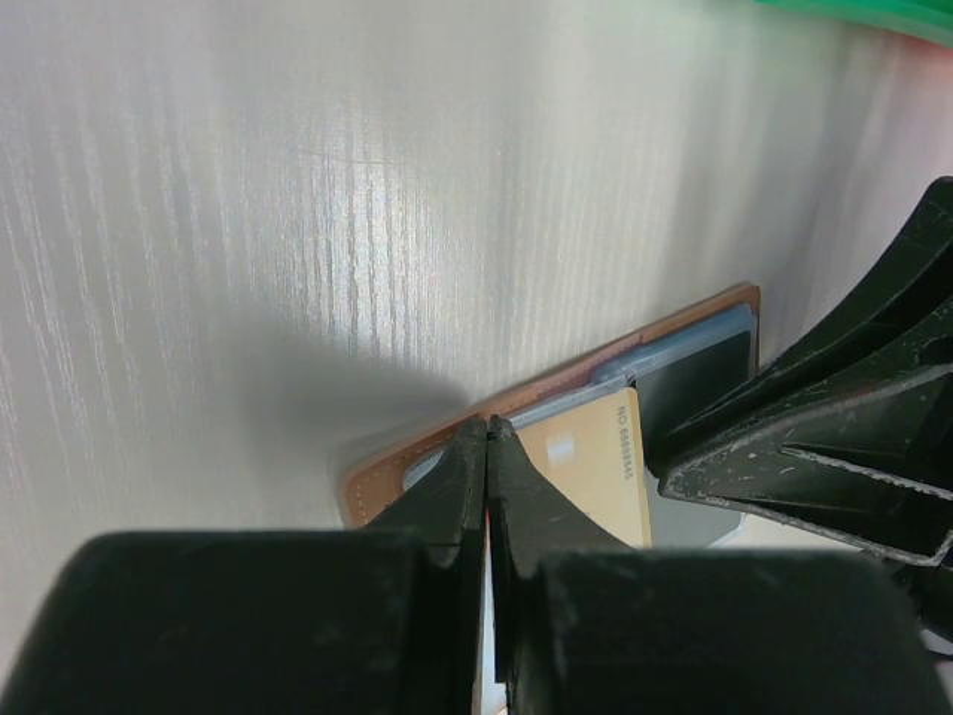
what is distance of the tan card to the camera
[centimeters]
17.3
